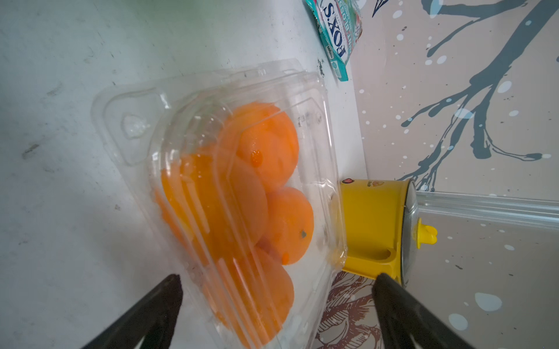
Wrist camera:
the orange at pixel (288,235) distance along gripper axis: 70 millimeters.
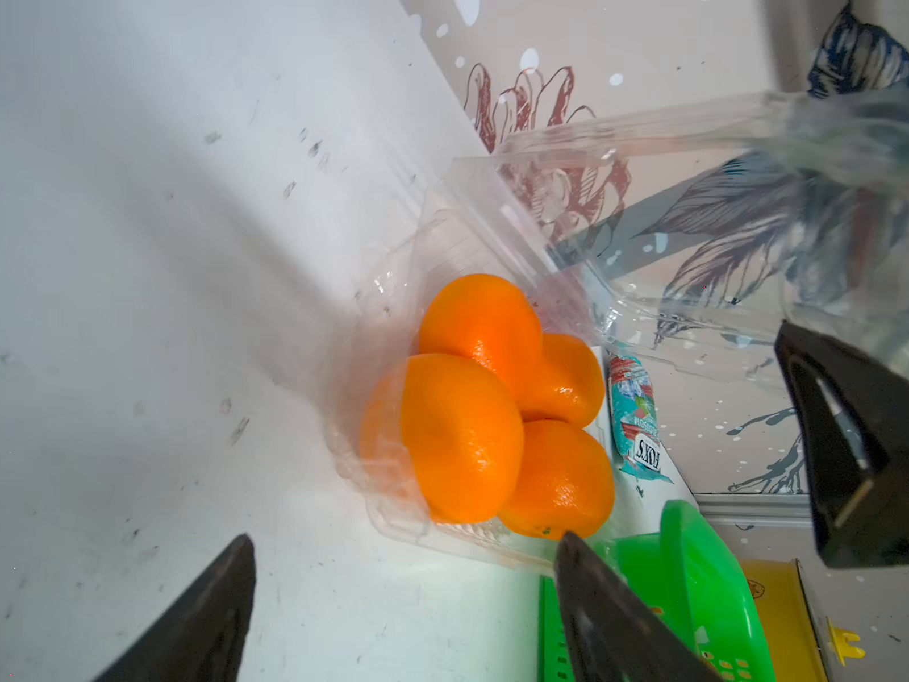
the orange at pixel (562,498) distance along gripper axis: 77 millimeters.
